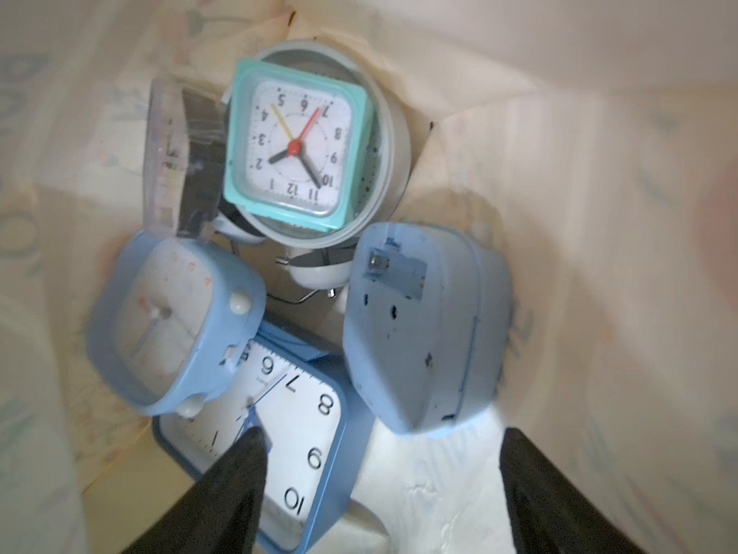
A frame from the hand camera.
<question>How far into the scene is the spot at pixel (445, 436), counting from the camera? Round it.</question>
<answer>0.20m</answer>
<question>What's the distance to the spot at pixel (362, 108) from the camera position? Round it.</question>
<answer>0.14m</answer>
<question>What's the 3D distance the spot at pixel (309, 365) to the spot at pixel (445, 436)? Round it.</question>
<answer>0.10m</answer>
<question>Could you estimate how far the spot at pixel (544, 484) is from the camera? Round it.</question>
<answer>0.07m</answer>
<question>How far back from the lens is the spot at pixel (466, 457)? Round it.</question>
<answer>0.19m</answer>
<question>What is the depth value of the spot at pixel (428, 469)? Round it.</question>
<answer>0.20m</answer>
